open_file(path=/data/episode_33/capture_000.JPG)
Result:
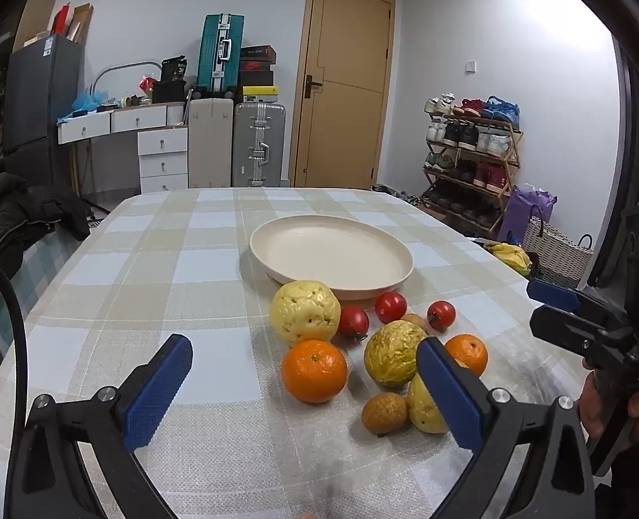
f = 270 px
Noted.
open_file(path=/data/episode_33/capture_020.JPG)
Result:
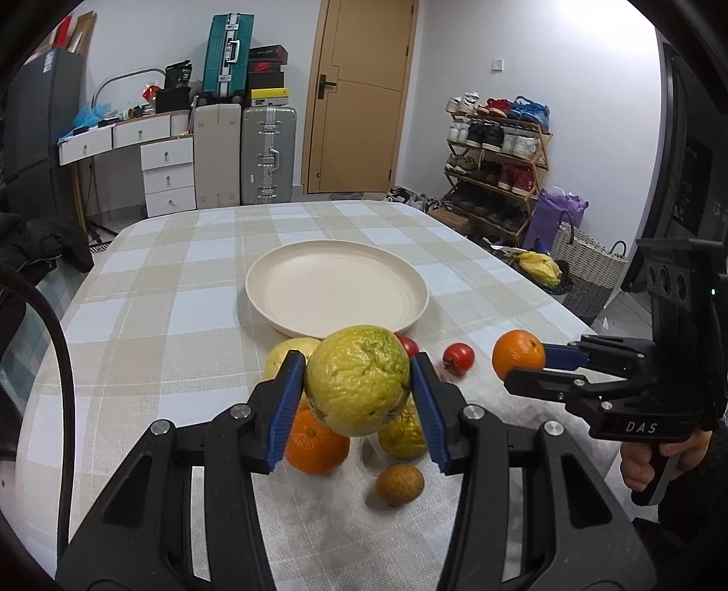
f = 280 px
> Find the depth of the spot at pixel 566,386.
Roughly 0.110 m from the viewpoint.
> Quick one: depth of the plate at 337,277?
That's 0.410 m.
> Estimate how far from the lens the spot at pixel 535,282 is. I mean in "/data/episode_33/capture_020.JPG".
It's 0.917 m away.
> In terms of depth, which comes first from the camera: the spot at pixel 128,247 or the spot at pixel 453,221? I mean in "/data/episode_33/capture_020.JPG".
The spot at pixel 128,247 is the nearer one.
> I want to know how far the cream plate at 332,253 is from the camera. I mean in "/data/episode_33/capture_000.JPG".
The depth is 0.416 m.
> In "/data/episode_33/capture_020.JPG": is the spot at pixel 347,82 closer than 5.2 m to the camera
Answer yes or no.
Yes
